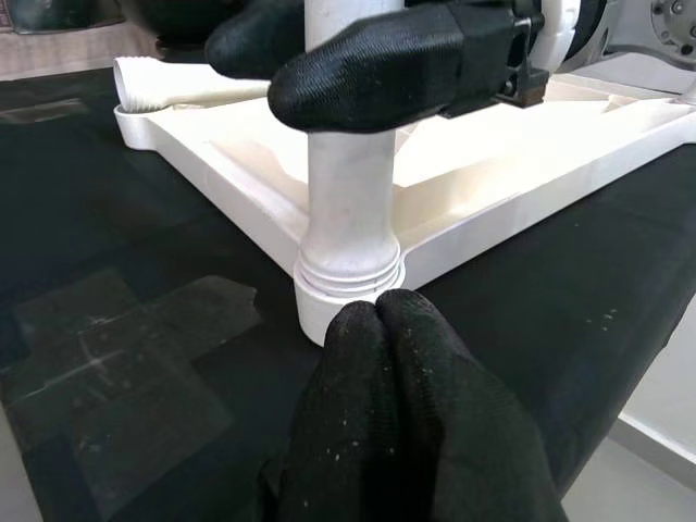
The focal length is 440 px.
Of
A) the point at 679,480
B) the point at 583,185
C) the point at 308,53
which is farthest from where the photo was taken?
the point at 679,480

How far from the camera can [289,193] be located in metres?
0.256

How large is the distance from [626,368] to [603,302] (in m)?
0.041

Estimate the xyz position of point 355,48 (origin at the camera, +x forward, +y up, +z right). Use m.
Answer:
(0.098, 0.049, -0.001)

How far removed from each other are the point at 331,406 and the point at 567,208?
301 millimetres

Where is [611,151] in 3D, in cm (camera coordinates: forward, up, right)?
(31.5, 8.3, 18.1)

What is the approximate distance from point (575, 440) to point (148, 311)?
0.199 meters

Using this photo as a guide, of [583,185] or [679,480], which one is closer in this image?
[583,185]

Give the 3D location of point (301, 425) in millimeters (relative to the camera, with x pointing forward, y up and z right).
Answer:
(63, -23, -8)

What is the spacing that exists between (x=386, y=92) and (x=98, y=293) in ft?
0.637

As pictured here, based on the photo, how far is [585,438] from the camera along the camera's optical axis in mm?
177

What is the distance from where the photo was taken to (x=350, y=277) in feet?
0.576

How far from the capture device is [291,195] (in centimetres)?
25.5

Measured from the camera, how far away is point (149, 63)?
36.0 cm

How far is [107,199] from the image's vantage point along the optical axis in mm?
304

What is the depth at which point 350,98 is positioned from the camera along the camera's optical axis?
0.331 ft

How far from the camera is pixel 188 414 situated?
16.9 cm

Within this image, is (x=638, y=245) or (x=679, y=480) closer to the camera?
(x=638, y=245)

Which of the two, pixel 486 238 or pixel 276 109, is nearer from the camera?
pixel 276 109

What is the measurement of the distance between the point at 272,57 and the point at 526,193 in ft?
0.555

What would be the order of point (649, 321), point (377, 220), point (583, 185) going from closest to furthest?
1. point (377, 220)
2. point (649, 321)
3. point (583, 185)

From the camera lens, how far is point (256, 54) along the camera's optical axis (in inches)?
5.94
